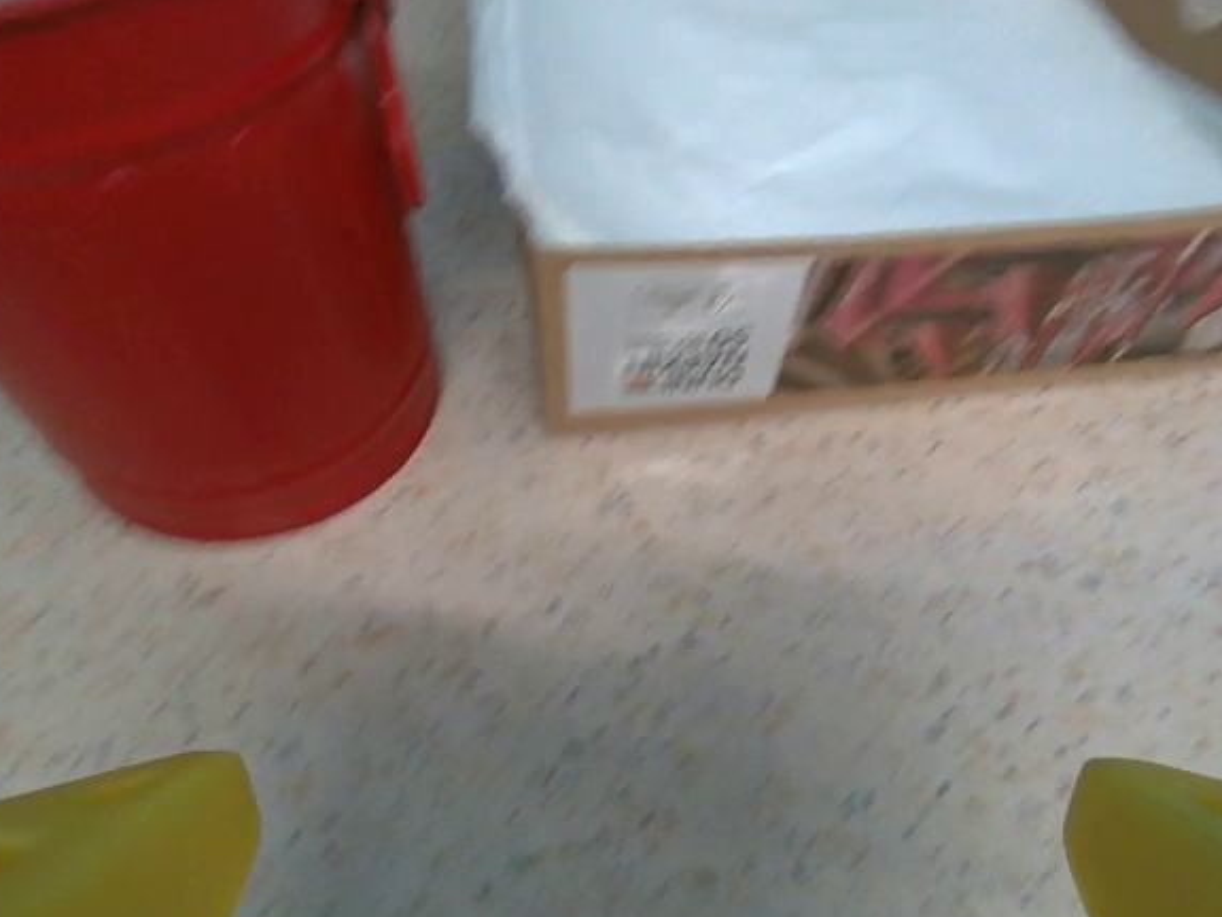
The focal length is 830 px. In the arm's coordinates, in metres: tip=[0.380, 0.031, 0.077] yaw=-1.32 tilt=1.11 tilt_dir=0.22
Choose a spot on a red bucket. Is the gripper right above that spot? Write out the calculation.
Red bucket: pixel (196, 306)
Where the gripper would land: (636, 909)
Error right in the picture ≈ -0.077 m
Error up in the picture ≈ 0.077 m
Picture right, in the arm's axes = (cos(yaw), sin(yaw)) = (cos(-1.32), sin(-1.32)) = (0.248, -0.969)
Picture up, in the arm's axes = (-sin(yaw), cos(yaw)) = (0.969, 0.248)
Move = error right × picture right + error up × picture up = -0.077 × (0.248, -0.969) + 0.077 × (0.969, 0.248) = (0.056, 0.094) m
Goal = tip + move = (0.380, 0.031) + (0.056, 0.094) = (0.436, 0.125) m
Length of the move = √(0.056² + 0.094²) = 0.109 m
Lined up (within 0.02 m)? 0.109 ≥ 0.02, so no
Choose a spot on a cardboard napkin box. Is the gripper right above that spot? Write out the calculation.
Cardboard napkin box: pixel (654, 334)
Where the gripper would land: (636, 909)
Error right in the picture ≈ 0.000 m
Error up in the picture ≈ 0.107 m
Picture right, in the arm's axes = (cos(yaw), sin(yaw)) = (cos(-1.32), sin(-1.32)) = (0.248, -0.969)
Picture up, in the arm's axes = (-sin(yaw), cos(yaw)) = (0.969, 0.248)
Move = error right × picture right + error up × picture up = 0.000 × (0.248, -0.969) + 0.107 × (0.969, 0.248) = (0.104, 0.027) m
Goal = tip + move = (0.380, 0.031) + (0.104, 0.027) = (0.484, 0.058) m
Length of the move = √(0.104² + 0.027²) = 0.107 m
Lined up (within 0.02 m)? 0.107 ≥ 0.02, so no
